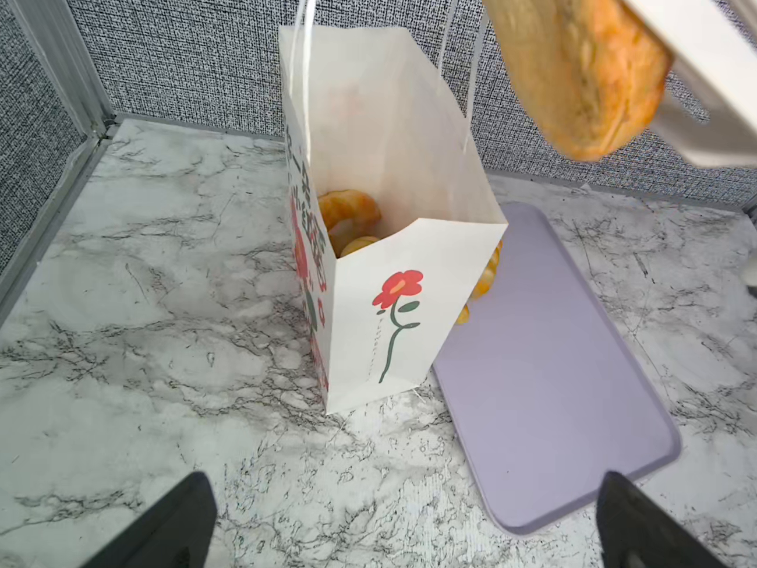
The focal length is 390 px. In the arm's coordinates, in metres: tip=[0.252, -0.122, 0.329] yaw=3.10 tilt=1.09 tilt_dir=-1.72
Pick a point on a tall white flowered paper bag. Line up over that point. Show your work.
Tall white flowered paper bag: at (406, 348)
Where the gripper would land: (325, 546)
Gap right in the image ≈ 0.054 m
Gap up in the image ≈ 0.137 m
Image right, in the arm's axes = (cos(yaw), sin(yaw)) = (cos(3.10), sin(3.10)) = (-0.999, 0.042)
Image up, in the arm's axes = (-sin(yaw), cos(yaw)) = (-0.042, -0.999)
Move = gap right × image right + gap up × image up = 0.054 × (-0.999, 0.042) + 0.137 × (-0.042, -0.999) = (-0.060, -0.135) m
Target = tip + move = (0.252, -0.122) + (-0.060, -0.135) = (0.192, -0.257) m
Distance to move = √((-0.060)² + (-0.135)²) = 0.148 m
Already lined up (within 0.02 m)? 0.148 ≥ 0.02, so no
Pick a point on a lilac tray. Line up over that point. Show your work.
Lilac tray: at (551, 397)
Where the gripper would land: (325, 546)
Gap right in the image ≈ 0.254 m
Gap up in the image ≈ 0.141 m
Image right, in the arm's axes = (cos(yaw), sin(yaw)) = (cos(3.10), sin(3.10)) = (-0.999, 0.042)
Image up, in the arm's axes = (-sin(yaw), cos(yaw)) = (-0.042, -0.999)
Move = gap right × image right + gap up × image up = 0.254 × (-0.999, 0.042) + 0.141 × (-0.042, -0.999) = (-0.260, -0.130) m
Target = tip + move = (0.252, -0.122) + (-0.260, -0.130) = (-0.008, -0.252) m
Distance to move = √((-0.260)² + (-0.130)²) = 0.291 m
Already lined up (within 0.02 m)? 0.291 ≥ 0.02, so no
